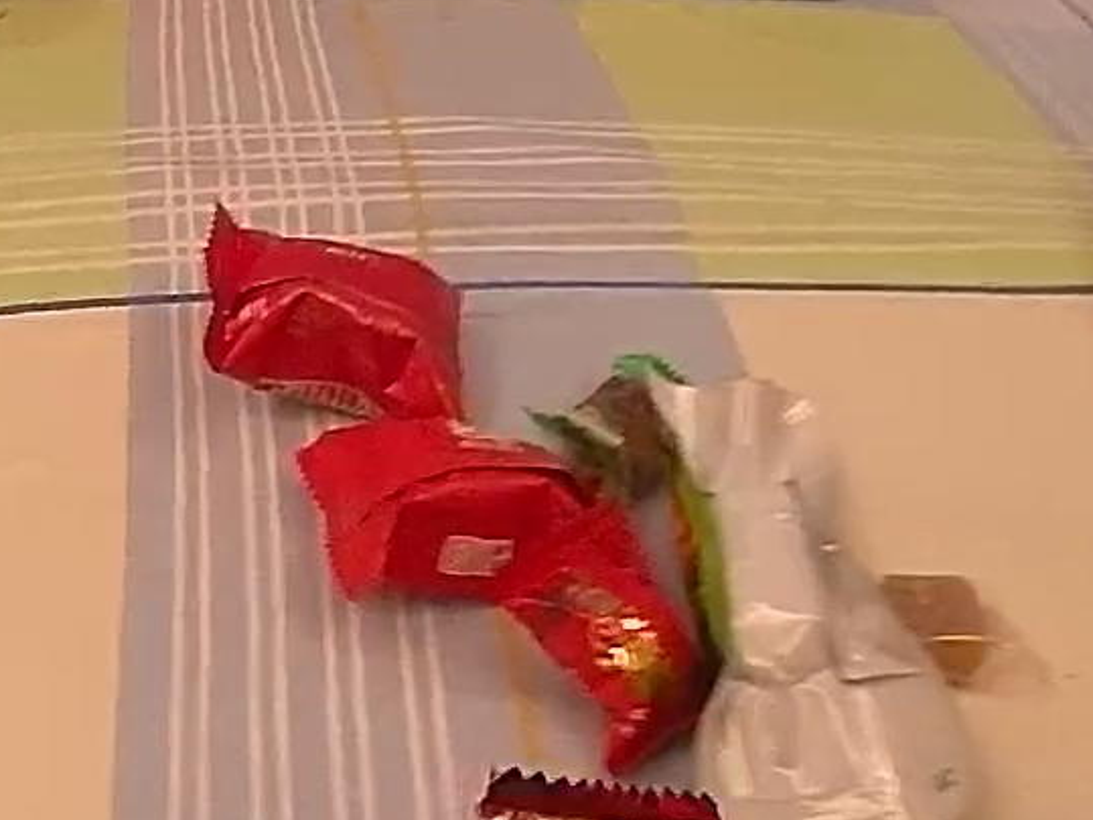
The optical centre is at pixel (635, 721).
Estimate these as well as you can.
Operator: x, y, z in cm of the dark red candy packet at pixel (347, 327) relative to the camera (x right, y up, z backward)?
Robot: (-5.0, 6.1, -31.3)
